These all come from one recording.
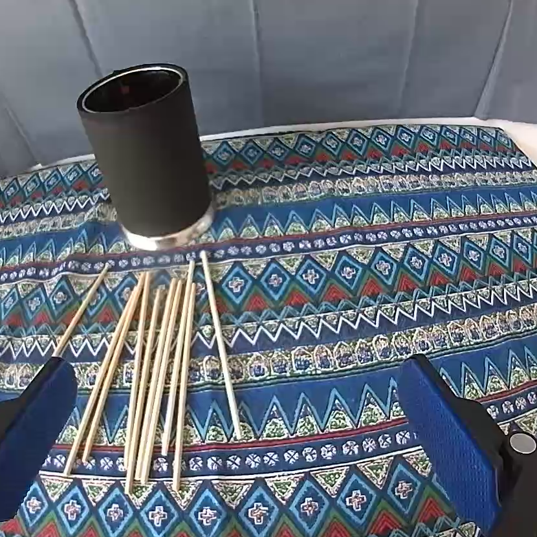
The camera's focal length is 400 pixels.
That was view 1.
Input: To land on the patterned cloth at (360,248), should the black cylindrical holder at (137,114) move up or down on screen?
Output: down
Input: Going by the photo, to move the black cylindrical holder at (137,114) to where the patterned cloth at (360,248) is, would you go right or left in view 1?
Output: right
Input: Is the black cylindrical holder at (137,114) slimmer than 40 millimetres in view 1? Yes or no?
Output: No.
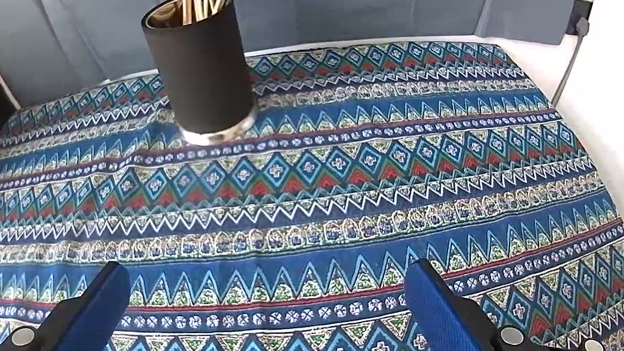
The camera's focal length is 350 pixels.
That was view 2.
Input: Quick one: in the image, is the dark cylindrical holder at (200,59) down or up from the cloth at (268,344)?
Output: up
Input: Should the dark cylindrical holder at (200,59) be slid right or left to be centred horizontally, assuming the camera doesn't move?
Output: right
